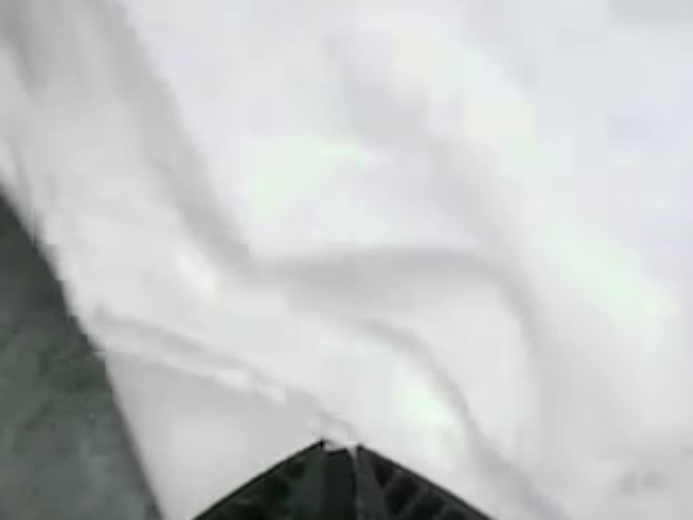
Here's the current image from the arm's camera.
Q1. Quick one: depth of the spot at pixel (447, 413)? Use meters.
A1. 0.155 meters.

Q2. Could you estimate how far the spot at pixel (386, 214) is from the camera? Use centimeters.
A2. 14.5 centimeters.

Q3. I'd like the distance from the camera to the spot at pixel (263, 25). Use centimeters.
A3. 13.8 centimeters.

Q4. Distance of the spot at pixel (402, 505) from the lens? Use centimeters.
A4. 12.0 centimeters.

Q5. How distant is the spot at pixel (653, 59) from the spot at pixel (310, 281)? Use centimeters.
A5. 5.9 centimeters.

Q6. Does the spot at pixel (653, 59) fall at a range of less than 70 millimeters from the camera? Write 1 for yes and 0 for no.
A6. 0

